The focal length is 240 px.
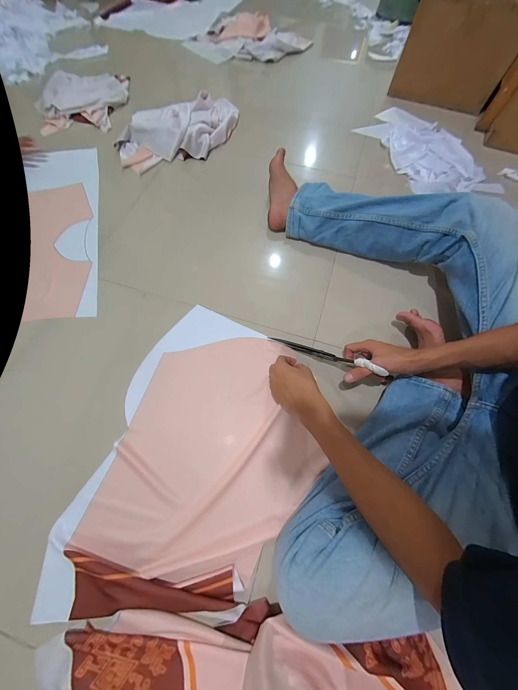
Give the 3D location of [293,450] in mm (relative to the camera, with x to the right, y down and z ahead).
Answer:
(65, 197, 451)

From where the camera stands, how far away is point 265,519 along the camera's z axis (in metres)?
0.408

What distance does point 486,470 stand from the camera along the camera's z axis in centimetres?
33.9

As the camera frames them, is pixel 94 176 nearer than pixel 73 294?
No

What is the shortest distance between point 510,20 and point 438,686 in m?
1.722

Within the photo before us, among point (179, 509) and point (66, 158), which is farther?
point (66, 158)

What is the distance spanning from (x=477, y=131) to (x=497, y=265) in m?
0.869

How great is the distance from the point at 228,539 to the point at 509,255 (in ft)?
2.313

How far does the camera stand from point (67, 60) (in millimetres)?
1099

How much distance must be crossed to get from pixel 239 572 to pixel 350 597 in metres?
0.185

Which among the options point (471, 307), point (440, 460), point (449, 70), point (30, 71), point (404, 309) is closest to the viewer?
point (440, 460)

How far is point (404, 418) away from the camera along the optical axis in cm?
42.3

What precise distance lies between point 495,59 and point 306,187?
98.5cm

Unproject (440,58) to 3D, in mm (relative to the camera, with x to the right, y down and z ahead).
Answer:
(678, -1069, 902)

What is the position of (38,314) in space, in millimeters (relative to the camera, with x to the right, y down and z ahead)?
(-506, -70, 555)

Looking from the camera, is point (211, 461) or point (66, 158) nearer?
point (211, 461)

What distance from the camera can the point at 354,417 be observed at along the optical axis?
1.577ft

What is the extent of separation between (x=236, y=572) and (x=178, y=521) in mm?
120

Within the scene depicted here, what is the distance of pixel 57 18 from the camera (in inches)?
50.41

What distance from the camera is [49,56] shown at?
110.5 centimetres

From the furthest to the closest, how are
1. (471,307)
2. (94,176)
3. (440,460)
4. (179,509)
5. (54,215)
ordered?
(94,176)
(54,215)
(471,307)
(179,509)
(440,460)

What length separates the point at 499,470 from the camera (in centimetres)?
33.6

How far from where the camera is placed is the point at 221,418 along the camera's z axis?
1.581 ft
